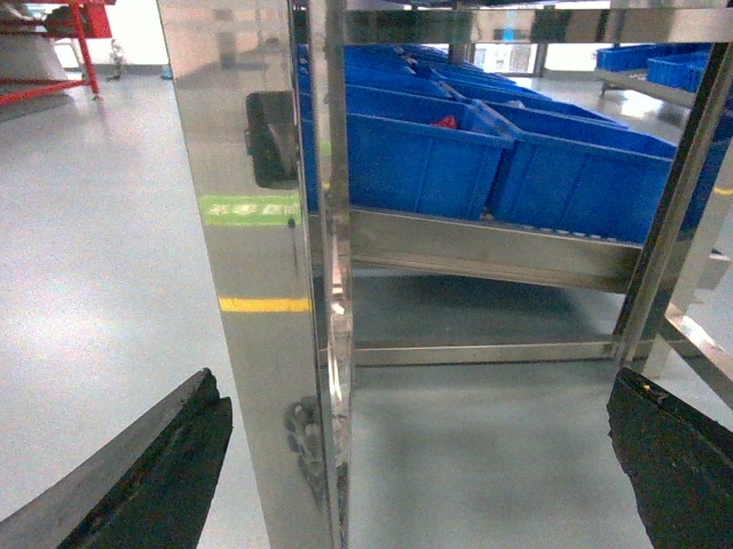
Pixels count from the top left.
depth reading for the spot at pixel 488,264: 0.873 meters
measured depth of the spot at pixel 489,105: 1.086 meters
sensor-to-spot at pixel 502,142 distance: 0.787 meters
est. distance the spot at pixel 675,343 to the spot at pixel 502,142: 0.448 meters
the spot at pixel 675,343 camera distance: 0.765 meters
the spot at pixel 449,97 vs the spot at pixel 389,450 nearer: The spot at pixel 389,450
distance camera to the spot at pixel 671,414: 0.083 meters
